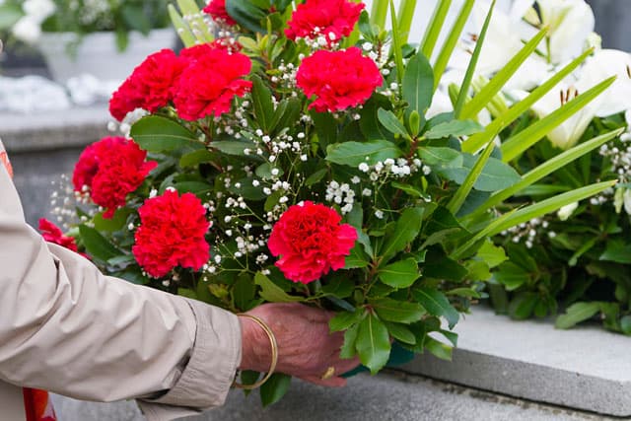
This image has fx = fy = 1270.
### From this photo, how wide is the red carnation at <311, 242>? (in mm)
67

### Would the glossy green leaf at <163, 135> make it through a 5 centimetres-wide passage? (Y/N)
Y

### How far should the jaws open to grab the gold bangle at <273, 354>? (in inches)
2.1

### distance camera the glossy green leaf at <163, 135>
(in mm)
1100

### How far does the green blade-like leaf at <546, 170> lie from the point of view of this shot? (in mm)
1099

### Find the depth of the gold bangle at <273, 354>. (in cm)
106.1

